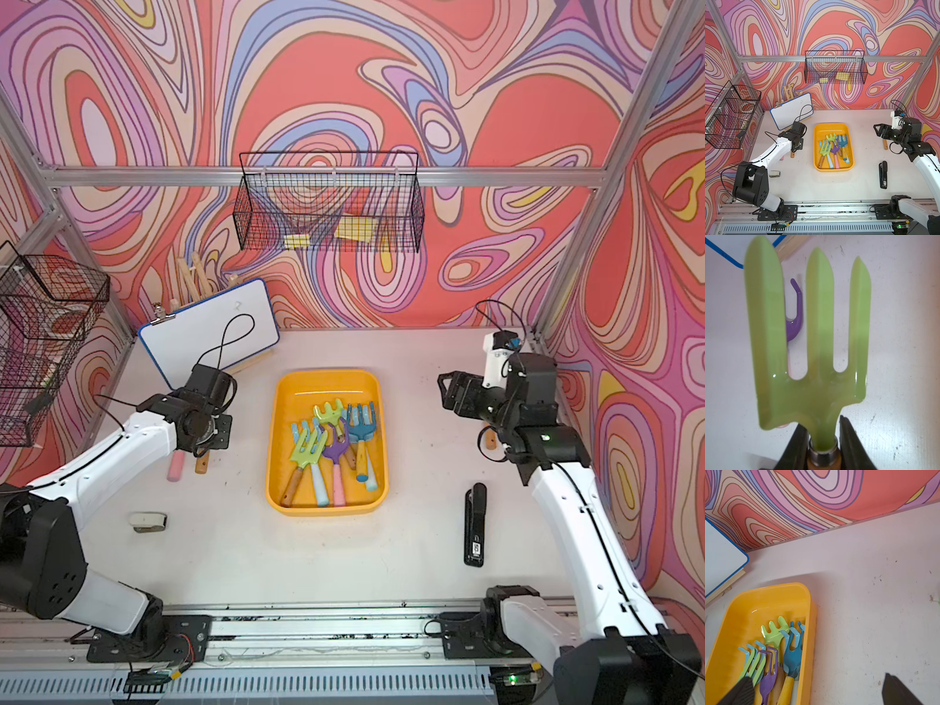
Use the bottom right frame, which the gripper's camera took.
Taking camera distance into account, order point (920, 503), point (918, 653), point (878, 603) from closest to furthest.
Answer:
point (918, 653) < point (878, 603) < point (920, 503)

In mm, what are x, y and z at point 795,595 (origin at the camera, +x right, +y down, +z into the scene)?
(-69, 18, 446)

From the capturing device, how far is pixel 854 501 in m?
0.499

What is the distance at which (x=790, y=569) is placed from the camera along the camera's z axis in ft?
1.808

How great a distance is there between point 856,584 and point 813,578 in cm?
12.5

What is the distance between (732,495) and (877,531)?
443 millimetres

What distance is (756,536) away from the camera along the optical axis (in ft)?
2.175

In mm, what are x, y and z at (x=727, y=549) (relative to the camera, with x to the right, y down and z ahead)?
(-285, -106, 535)

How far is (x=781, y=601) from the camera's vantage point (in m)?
0.482

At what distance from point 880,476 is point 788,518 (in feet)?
0.960

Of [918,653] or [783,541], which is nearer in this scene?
[918,653]

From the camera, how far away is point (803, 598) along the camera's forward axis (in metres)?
0.441

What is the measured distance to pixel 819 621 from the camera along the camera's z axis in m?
0.427

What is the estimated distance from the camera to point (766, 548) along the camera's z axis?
2.132 feet

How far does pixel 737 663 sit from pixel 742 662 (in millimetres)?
14

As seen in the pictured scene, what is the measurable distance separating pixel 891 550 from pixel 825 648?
0.875 feet

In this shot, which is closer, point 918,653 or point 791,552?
point 918,653

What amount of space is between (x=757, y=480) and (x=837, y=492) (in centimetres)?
22.3

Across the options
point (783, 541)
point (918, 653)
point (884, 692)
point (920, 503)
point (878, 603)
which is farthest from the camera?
point (783, 541)

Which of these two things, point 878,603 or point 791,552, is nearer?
point 878,603

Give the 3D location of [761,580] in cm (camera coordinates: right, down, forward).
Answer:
(-20.0, -2.2, 58.0)

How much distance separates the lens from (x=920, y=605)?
1.159ft

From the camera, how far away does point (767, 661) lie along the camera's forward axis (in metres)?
0.423
